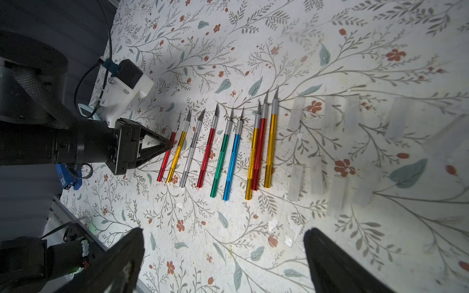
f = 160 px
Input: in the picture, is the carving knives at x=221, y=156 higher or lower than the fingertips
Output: Higher
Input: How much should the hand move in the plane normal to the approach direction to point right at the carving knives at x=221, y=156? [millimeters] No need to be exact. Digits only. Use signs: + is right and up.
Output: -10, -43
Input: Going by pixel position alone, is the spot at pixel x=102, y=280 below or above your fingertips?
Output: Below
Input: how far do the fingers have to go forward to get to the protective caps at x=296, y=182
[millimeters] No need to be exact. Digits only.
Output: 96
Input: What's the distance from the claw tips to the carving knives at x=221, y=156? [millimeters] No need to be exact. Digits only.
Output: 163
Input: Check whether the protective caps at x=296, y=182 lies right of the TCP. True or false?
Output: True
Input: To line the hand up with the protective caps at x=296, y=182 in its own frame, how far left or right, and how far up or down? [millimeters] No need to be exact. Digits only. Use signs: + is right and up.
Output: 82, -40
